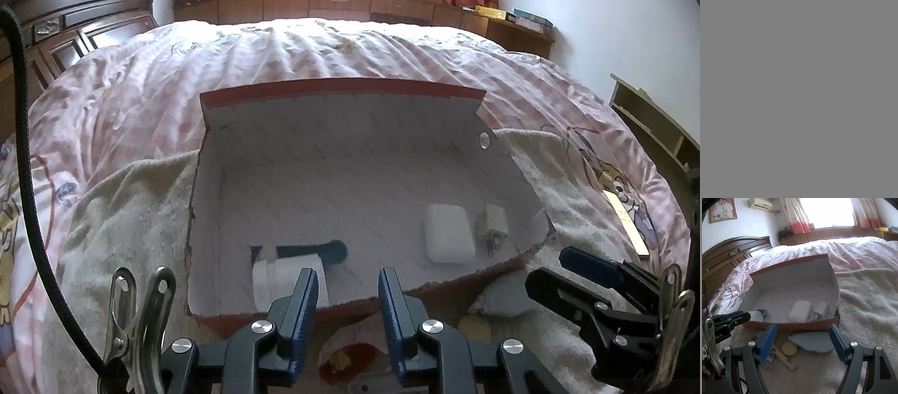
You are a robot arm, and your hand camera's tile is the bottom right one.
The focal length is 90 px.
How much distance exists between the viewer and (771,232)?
6.132 feet

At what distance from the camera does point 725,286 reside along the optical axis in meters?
0.541

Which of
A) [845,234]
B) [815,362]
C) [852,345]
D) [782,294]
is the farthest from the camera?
[845,234]

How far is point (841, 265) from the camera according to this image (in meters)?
0.320

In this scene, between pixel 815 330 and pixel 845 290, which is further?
pixel 845 290

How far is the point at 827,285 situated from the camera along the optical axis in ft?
0.849

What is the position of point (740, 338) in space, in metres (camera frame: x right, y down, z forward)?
(-0.187, 0.129, 0.222)

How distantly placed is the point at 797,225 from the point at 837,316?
2648mm

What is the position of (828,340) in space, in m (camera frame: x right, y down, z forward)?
(0.050, 0.079, 0.145)

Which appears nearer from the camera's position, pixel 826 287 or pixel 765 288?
pixel 826 287

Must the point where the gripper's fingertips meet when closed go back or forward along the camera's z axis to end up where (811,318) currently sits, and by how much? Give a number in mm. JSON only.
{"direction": "forward", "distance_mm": 71}

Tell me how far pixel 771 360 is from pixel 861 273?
341 millimetres

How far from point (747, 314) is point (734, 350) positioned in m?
0.110

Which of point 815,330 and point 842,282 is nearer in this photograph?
point 815,330

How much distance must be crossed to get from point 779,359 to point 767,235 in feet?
7.528

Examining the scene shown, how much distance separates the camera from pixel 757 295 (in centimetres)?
33.7

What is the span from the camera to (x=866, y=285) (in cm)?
21.2

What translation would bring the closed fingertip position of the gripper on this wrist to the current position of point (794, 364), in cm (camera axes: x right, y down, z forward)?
(-1.5, 8.5, 1.3)

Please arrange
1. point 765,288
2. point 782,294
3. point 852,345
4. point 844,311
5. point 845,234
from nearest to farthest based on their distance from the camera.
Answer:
1. point 852,345
2. point 844,311
3. point 782,294
4. point 765,288
5. point 845,234

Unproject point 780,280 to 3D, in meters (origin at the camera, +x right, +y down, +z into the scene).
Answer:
(-0.067, -0.053, 0.306)

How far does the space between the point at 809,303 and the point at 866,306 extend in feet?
0.455

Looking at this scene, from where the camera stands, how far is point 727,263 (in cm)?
83.2

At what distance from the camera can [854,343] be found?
2.57 inches

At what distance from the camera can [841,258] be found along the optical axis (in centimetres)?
34.6

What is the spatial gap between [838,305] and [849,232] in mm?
2430

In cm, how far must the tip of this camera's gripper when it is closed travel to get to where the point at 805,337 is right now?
4.5

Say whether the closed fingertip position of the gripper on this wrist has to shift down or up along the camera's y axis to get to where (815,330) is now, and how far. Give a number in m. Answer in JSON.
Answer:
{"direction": "down", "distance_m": 0.022}
